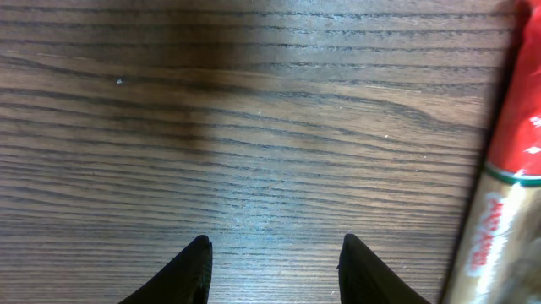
(1) How far past the fingertips, in the pointing direction, is the long orange-ended spaghetti packet?
[1] 1.4 inches [2] 0.5 inches [3] 0.8 inches
Solution: 1
